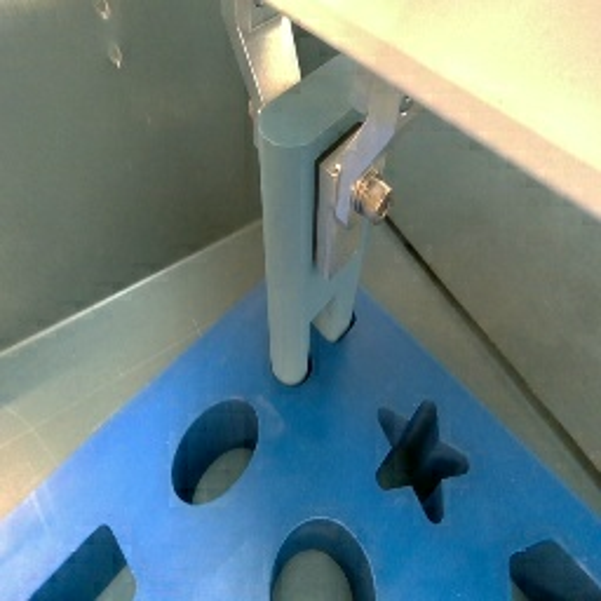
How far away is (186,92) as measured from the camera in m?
0.251

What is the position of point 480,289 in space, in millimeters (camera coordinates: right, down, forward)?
(138, -6, 269)

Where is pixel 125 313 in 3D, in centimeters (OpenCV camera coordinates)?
(-12.4, 0.7, 27.0)

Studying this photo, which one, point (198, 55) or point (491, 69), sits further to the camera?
point (198, 55)

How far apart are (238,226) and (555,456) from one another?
0.259 meters

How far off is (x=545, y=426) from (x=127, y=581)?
0.261 metres

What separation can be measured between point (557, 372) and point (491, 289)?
5.7cm

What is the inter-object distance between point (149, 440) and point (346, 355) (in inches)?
4.16

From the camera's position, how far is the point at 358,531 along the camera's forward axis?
159 millimetres

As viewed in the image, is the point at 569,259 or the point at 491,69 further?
the point at 569,259

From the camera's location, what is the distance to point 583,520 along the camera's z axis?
0.541ft

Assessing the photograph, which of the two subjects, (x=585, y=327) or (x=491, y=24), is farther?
(x=585, y=327)

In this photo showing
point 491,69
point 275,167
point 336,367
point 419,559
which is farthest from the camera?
point 336,367

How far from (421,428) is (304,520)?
0.076m

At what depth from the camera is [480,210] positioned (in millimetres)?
274

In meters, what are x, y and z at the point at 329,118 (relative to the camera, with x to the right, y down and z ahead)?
(0.011, -0.043, 0.115)

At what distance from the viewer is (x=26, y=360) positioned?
0.249 m

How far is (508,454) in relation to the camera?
0.584 ft

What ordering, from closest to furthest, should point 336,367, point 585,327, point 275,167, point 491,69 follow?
point 491,69
point 275,167
point 336,367
point 585,327

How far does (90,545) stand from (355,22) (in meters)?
0.181

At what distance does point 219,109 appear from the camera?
0.268 metres

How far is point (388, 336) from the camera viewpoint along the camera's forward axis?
0.209 metres

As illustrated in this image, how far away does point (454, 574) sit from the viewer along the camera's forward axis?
153mm
